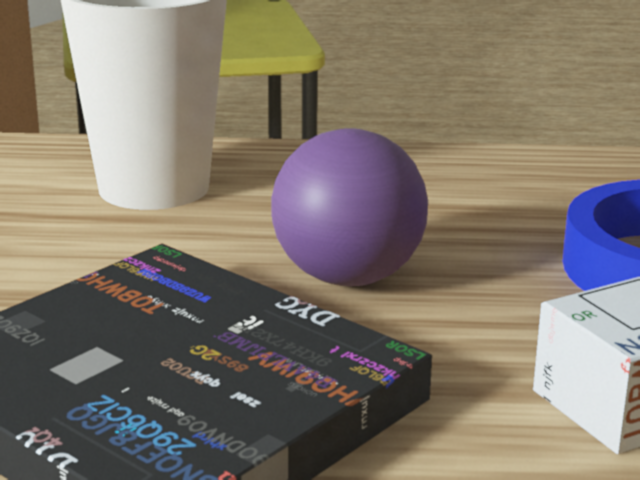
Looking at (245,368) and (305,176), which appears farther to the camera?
(305,176)

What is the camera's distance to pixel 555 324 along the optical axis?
17.11 inches

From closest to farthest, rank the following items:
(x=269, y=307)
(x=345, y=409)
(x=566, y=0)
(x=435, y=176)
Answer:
(x=345, y=409), (x=269, y=307), (x=435, y=176), (x=566, y=0)

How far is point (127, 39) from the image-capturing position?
559 millimetres

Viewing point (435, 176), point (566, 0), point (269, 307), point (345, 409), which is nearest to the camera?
point (345, 409)

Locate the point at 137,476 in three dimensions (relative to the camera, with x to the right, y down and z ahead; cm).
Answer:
(-5.5, 7.1, 37.0)

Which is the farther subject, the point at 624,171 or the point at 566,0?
the point at 566,0

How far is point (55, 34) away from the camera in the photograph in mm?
3900

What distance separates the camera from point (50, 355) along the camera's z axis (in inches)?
17.14

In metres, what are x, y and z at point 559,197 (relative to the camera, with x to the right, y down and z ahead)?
(0.121, -0.021, 0.624)

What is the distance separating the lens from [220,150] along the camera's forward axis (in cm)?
68.1

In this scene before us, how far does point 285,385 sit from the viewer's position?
1.373 feet

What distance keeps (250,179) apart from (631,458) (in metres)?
0.286

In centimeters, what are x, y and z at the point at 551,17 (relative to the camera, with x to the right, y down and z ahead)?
(77.8, -74.8, 415.4)

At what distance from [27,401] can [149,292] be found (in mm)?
85

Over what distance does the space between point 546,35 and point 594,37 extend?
15.1cm

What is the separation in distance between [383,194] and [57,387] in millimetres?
154

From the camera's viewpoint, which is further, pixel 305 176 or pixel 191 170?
pixel 191 170

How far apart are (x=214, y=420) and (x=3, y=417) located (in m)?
0.068

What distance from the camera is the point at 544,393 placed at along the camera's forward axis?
449 millimetres

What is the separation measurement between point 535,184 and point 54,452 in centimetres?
33.6

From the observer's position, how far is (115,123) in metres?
0.583

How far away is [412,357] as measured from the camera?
17.18 inches
